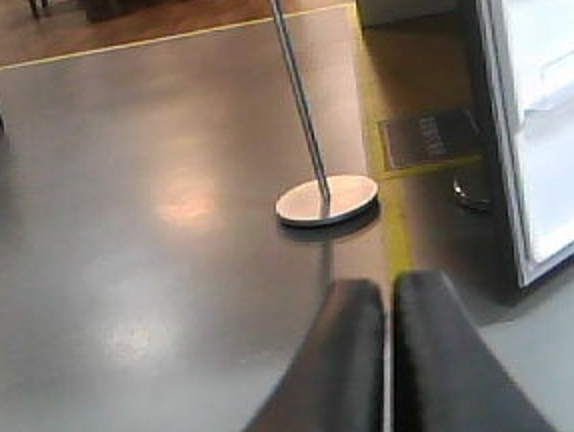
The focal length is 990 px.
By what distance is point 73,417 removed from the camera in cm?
198.8

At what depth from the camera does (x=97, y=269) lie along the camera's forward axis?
2594 mm

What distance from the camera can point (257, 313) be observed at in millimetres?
2179

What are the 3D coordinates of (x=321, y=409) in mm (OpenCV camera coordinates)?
(3, 16, 88)

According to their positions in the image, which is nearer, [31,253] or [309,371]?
[309,371]

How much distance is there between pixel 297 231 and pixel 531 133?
854mm

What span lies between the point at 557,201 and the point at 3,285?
145.7cm

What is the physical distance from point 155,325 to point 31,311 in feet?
1.276

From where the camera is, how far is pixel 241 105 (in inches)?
145.35

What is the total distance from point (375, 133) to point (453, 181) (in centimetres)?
54.9

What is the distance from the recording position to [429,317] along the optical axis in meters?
0.104

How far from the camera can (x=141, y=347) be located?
2.170 meters

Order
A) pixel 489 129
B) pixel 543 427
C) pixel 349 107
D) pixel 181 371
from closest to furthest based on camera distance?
pixel 543 427, pixel 489 129, pixel 181 371, pixel 349 107

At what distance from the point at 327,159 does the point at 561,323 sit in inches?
48.43

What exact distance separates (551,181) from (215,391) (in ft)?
2.482

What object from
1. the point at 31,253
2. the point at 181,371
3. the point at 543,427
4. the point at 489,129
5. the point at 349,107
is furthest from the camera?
the point at 349,107

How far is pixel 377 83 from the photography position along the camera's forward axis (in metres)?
3.571

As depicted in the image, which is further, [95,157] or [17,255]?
[95,157]

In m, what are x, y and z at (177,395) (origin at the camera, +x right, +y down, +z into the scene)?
(-0.204, 0.335, 1.966)

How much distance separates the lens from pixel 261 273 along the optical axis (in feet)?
7.719

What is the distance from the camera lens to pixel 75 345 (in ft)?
7.376

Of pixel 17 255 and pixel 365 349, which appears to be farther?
pixel 17 255

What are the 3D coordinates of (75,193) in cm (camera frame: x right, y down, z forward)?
(-65.3, -7.6, 316.7)
